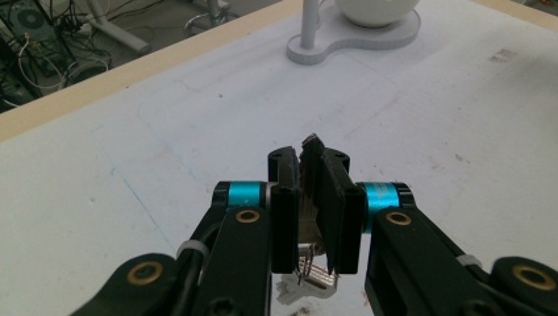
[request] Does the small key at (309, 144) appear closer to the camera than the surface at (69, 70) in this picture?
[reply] Yes.
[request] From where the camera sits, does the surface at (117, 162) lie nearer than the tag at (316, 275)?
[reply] No.
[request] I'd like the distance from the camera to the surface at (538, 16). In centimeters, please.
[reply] Looks like 54.4 cm.
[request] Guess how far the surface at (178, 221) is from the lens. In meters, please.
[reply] It's 0.251 m away.
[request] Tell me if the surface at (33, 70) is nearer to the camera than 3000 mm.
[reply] Yes.
